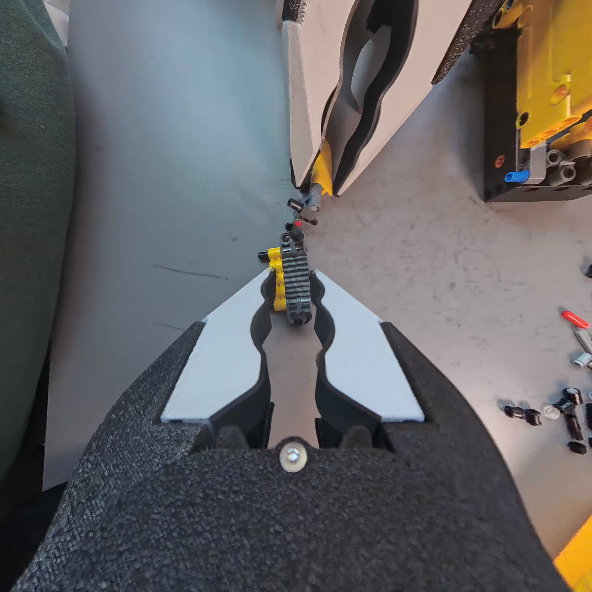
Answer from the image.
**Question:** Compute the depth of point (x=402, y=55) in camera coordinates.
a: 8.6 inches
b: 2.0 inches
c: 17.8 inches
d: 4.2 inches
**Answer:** d

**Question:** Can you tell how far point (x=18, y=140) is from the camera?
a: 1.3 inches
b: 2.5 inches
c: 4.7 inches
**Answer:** c

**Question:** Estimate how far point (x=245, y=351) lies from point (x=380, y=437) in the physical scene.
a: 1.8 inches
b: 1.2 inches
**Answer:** a

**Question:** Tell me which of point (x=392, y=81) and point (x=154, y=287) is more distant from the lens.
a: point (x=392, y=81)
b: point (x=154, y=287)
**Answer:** b

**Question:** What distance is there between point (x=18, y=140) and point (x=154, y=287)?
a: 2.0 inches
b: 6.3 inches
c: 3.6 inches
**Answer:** c

